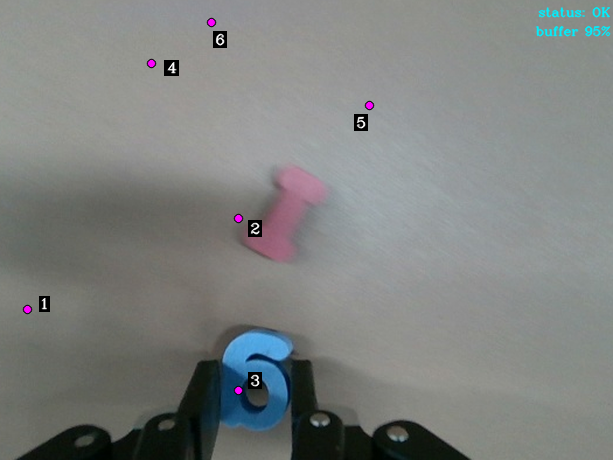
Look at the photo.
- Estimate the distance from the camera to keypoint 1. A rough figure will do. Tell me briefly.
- Somewhere near 151 mm.
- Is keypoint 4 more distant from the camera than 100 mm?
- Yes
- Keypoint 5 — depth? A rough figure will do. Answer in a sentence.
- The camera is 164 mm from keypoint 5.
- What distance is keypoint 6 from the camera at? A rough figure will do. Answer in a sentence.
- I'd say 155 mm.
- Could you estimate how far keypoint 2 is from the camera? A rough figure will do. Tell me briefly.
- About 159 mm from the camera.
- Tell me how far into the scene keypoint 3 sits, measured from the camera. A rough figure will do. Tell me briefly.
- Estimated at 153 mm.
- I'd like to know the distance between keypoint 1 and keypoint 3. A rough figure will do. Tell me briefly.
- Approximately 78 mm.
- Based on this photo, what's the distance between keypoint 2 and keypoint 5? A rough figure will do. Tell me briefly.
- Roughly 62 mm in a straight line.
